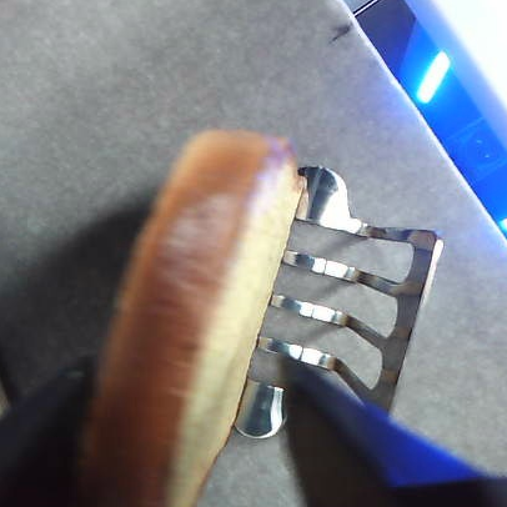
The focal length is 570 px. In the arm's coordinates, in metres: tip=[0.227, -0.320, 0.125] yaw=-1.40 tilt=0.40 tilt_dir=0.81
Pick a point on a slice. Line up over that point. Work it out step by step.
Slice: at (204, 266)
Where the gripper would land: (186, 372)
Error right in the image ~ 0.012 m
Error up in the image ~ 0.026 m
Image right, in the arm's axes = (cos(yaw), sin(yaw)) = (cos(-1.40), sin(-1.40)) = (0.170, -0.985)
Image up, in the arm's axes = (-sin(yaw), cos(yaw)) = (0.985, 0.170)
Move = error right * image right + error up * image up = 0.012 * (0.170, -0.985) + 0.026 * (0.985, 0.170) = (0.028, -0.007) m
Goal = tip + move = (0.227, -0.320) + (0.028, -0.007) = (0.255, -0.327) m
Length of the move = sqrt(0.028**2 + (-0.007)**2) = 0.029 m
Lined up to begin with (within 0.02 m)? 0.029 >= 0.02, so no
